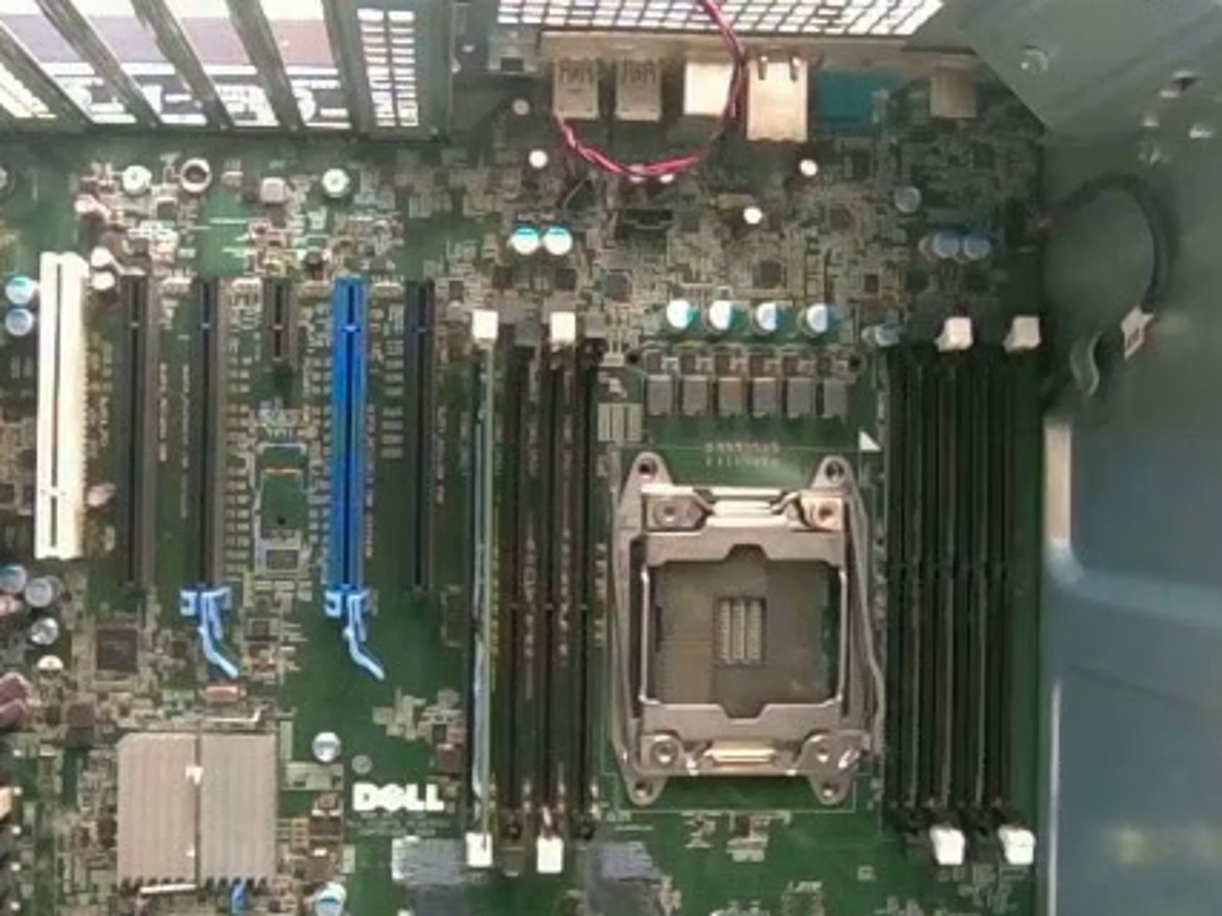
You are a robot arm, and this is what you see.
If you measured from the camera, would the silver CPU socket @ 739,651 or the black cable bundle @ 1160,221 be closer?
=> The black cable bundle.
